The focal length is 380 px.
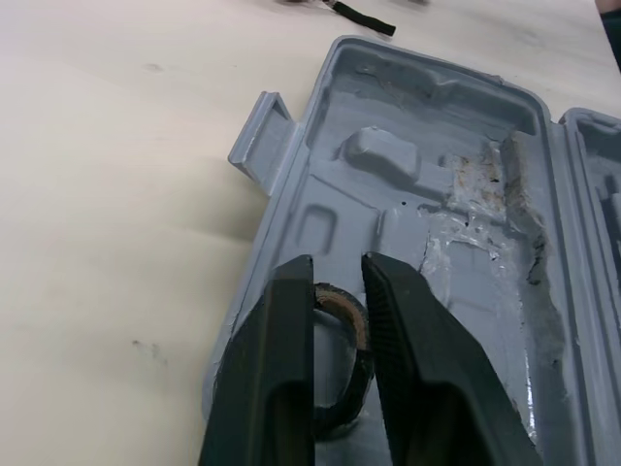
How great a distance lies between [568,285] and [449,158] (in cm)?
7.5

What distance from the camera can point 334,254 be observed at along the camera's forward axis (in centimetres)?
14.2

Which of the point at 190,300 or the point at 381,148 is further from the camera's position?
the point at 381,148

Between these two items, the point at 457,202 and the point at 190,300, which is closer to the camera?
the point at 190,300

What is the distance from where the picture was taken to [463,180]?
17.6cm

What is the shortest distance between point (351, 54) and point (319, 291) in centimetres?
13.8

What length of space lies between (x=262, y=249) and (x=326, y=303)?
1.14 inches

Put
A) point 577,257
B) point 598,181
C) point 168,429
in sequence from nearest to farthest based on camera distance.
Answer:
point 168,429 → point 577,257 → point 598,181

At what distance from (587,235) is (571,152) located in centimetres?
5.0

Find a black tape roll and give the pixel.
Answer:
[342, 324]

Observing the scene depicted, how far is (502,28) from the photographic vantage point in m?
0.27

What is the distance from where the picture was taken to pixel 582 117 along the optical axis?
19.6 cm

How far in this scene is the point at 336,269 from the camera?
13.9cm

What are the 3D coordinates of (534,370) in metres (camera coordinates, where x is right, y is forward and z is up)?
(0.080, 0.132, -0.047)

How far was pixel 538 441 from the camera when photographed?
0.399 ft

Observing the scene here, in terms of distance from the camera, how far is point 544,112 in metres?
0.20

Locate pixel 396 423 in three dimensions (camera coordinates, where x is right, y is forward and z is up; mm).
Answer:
(17, 70, -35)

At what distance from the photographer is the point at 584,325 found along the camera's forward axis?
13.6 cm
